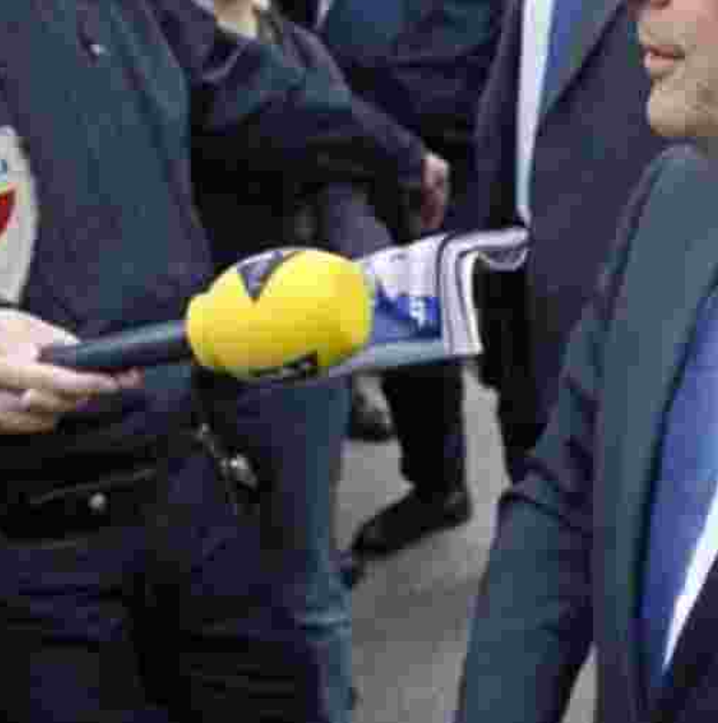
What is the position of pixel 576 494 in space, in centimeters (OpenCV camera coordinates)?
(21, 13, 174)

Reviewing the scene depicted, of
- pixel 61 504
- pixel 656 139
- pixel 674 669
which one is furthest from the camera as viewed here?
pixel 656 139

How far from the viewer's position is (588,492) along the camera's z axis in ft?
5.70

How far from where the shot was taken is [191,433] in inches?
88.5

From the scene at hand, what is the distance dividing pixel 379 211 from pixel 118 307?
74 cm

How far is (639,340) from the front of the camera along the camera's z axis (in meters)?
1.57

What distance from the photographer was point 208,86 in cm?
234

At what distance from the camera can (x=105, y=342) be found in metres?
1.66

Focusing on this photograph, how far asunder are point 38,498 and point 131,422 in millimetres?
139

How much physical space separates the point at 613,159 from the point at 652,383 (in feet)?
3.85

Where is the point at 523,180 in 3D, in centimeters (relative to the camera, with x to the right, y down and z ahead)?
(28, -31, 304)

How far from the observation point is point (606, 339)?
1674 millimetres

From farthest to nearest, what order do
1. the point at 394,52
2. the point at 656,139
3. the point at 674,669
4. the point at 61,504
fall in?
1. the point at 394,52
2. the point at 656,139
3. the point at 61,504
4. the point at 674,669

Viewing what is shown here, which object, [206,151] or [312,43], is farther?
[312,43]

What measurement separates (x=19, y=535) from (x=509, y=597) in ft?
2.30

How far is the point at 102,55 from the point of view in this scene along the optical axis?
215 cm

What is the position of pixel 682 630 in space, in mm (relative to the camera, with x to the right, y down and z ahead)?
(258, 215, 1432)

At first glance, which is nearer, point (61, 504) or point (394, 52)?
point (61, 504)

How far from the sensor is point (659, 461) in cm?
151

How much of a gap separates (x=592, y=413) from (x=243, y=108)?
0.84 metres

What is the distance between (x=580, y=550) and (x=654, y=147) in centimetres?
102

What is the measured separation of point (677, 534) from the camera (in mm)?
1500

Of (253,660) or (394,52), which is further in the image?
(394,52)
